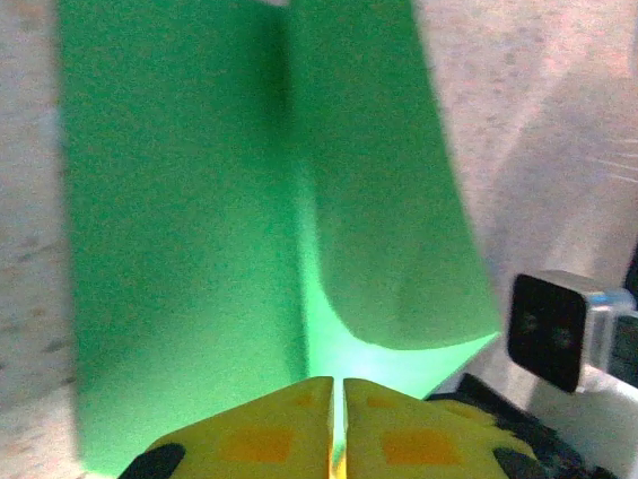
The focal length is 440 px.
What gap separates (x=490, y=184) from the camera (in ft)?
0.642

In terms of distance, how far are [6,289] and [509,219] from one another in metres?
0.213

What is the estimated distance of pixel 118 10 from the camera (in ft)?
0.248

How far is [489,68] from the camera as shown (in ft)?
0.549

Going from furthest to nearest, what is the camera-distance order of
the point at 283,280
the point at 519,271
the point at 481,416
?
the point at 519,271, the point at 481,416, the point at 283,280

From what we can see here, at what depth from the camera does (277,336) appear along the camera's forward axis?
0.413 ft

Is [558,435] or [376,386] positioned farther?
[558,435]

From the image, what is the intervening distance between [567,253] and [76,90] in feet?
1.105

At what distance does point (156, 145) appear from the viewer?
8.7cm

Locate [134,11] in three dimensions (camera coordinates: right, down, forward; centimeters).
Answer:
(-3.2, -4.0, 7.8)

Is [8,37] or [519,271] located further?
[519,271]

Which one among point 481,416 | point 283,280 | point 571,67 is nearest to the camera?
point 283,280

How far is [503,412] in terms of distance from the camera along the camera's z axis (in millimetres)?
189

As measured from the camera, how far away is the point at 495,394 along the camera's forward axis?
19.9 cm

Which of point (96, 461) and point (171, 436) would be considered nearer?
point (171, 436)

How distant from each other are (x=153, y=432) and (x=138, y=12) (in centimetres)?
9.0

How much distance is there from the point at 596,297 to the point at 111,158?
0.536 ft

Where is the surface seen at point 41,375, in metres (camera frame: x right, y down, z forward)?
(-0.052, 0.026, 0.084)

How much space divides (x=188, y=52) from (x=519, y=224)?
20.3 centimetres

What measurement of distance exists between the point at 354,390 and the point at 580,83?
0.799 ft

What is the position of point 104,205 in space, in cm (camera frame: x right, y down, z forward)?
(-4.0, -0.6, 8.3)

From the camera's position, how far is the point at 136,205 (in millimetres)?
87

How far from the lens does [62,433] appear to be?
0.090 metres
